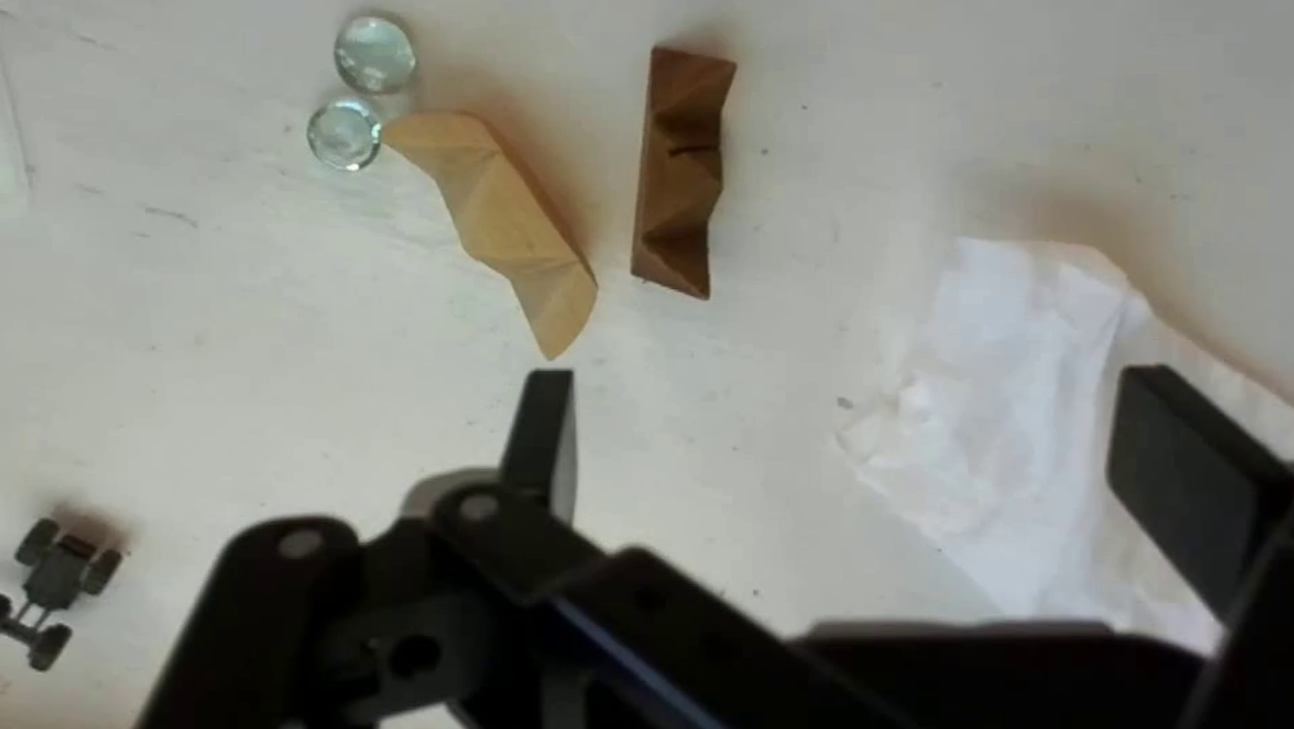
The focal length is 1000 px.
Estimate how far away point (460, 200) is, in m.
0.258
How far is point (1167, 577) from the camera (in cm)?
29.9
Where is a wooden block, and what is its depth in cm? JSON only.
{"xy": [505, 219], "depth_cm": 25.6}
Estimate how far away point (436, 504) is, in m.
0.115
